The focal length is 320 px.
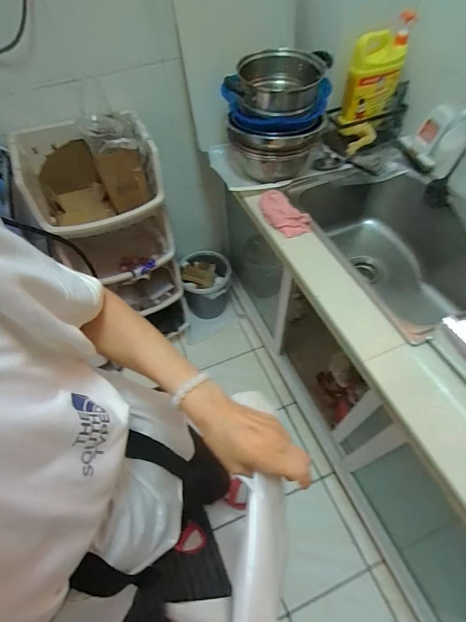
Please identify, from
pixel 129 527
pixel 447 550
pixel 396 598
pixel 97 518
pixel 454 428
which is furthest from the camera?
pixel 396 598

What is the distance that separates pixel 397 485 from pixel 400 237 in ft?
2.54

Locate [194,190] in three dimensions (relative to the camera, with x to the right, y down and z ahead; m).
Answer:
(-0.155, -0.480, 1.339)

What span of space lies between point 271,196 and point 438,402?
63.7 cm

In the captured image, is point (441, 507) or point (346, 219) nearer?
point (441, 507)

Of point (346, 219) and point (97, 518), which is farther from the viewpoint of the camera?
point (346, 219)

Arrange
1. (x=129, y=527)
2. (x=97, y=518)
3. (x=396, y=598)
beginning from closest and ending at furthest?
(x=97, y=518), (x=129, y=527), (x=396, y=598)

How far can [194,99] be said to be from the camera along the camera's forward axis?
100.9cm

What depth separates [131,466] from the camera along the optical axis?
1.229ft

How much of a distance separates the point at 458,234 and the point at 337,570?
1.13 meters

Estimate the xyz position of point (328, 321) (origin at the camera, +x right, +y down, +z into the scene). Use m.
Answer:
(0.205, 0.027, 0.688)

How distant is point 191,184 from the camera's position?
1.31 meters

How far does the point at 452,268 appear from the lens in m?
0.99

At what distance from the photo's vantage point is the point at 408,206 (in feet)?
3.33

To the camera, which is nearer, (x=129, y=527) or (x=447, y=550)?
(x=129, y=527)

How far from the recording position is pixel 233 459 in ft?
1.07

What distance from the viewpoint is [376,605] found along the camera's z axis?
931mm

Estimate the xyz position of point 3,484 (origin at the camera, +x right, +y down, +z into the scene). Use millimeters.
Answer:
(-144, 110, 192)

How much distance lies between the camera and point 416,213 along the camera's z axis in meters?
1.01

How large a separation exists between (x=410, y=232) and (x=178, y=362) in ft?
3.19

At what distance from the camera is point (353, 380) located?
102.7cm

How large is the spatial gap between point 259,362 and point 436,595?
3.115ft

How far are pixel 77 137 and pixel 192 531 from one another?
1.28 meters
